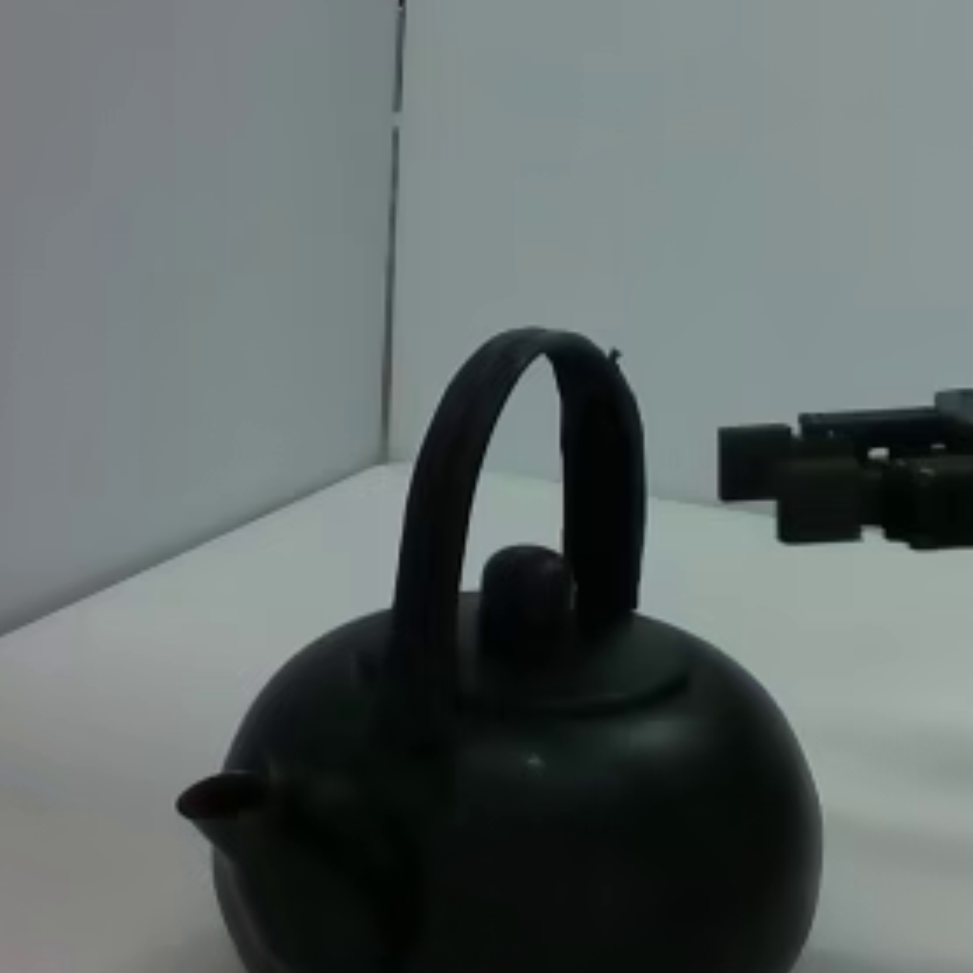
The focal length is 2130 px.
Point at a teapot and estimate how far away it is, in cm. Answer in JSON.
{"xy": [512, 824], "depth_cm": 41.5}
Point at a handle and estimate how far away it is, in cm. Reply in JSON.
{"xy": [600, 432], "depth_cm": 48.6}
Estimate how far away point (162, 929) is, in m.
0.519
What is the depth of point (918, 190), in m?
0.855
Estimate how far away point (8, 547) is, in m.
0.716
